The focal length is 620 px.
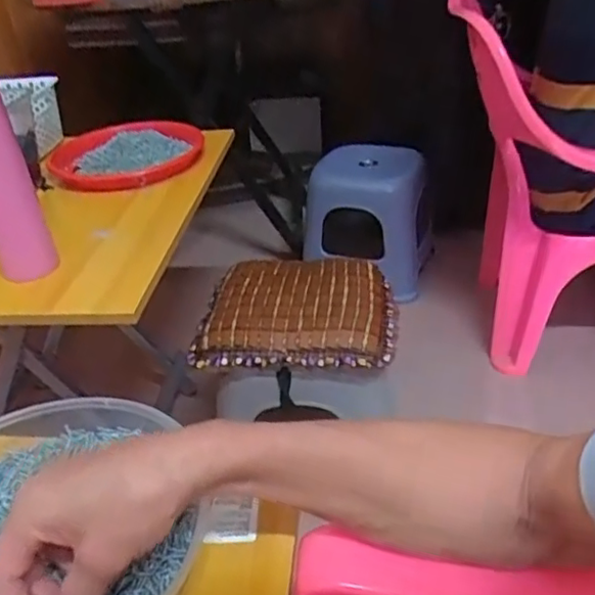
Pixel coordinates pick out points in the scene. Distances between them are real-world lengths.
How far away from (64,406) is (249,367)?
1.382 feet

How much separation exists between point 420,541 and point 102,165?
0.84 metres

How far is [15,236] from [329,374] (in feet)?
1.48

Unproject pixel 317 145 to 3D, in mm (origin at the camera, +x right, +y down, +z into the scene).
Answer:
(77, -588, 2403)

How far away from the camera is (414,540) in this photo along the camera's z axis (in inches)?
15.44

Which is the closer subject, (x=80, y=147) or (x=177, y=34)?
(x=80, y=147)

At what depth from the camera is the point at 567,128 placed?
1109mm

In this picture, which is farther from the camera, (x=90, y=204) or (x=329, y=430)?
(x=90, y=204)

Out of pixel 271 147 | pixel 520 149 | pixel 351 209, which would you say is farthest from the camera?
pixel 271 147

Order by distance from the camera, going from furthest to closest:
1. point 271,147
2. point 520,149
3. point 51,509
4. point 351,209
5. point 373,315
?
point 271,147 → point 351,209 → point 520,149 → point 373,315 → point 51,509

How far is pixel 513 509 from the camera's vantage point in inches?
15.15

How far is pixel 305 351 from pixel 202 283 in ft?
2.49

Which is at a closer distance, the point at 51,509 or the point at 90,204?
the point at 51,509

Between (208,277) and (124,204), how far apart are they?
672mm

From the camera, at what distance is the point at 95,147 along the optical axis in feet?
3.50

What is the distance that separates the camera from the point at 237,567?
0.41 metres

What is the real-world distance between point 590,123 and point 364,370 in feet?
2.01

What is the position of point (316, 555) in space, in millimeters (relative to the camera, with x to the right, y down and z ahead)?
(13, 171, 412)

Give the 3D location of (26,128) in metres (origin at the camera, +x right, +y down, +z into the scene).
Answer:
(-0.434, -0.271, 0.992)

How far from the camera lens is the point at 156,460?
34.5 centimetres

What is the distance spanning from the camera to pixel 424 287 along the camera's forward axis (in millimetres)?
1727

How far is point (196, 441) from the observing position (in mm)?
353

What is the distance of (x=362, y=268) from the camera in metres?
1.03
